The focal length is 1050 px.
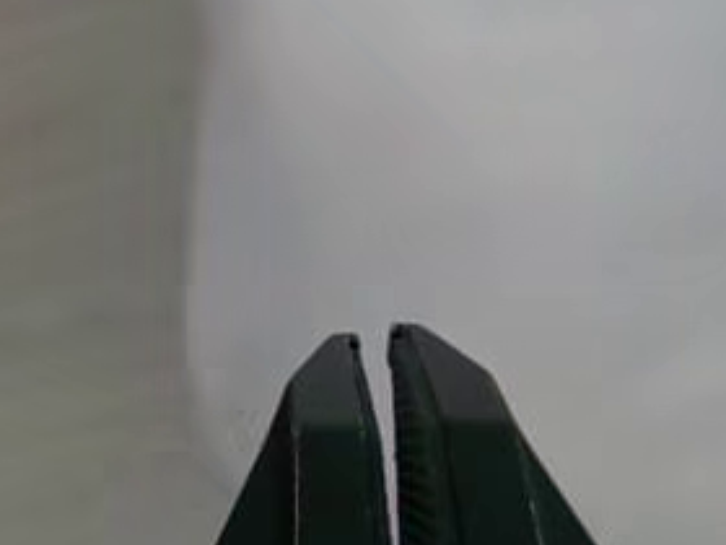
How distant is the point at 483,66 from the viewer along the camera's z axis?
8.37 inches

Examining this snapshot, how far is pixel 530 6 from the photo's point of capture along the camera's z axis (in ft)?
0.706

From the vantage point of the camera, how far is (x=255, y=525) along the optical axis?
7.9 centimetres

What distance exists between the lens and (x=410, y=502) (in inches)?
3.37

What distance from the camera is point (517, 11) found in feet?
0.707
